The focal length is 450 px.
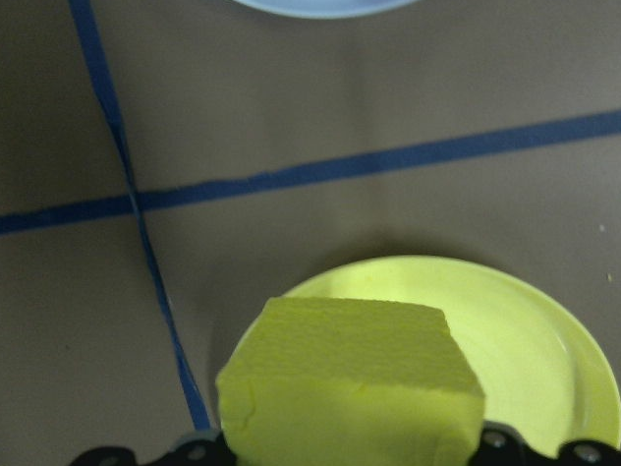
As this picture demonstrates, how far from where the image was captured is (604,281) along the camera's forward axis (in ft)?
0.692

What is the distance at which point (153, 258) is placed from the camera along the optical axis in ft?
0.782

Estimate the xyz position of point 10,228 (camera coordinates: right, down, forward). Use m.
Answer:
(-0.161, -0.002, 0.244)

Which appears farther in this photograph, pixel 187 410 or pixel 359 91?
pixel 187 410

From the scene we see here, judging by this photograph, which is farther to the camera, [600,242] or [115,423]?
[115,423]

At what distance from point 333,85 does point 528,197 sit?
0.101 m

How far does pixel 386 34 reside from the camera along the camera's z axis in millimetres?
194

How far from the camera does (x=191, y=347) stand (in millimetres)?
251

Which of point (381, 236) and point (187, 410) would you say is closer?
point (381, 236)

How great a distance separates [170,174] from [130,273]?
0.059 metres

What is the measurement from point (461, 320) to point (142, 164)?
175mm

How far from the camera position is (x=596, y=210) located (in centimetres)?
20.1

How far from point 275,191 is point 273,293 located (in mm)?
54

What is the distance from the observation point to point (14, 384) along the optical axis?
276 mm

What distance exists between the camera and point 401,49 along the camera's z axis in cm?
19.5

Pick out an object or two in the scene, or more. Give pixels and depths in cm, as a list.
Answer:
- yellow block [349, 384]: 11.4 cm
- yellow plate [546, 361]: 22.5 cm

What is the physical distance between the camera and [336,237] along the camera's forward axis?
0.725ft

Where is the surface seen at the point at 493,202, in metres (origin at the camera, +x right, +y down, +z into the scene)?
(0.083, -0.014, 0.206)
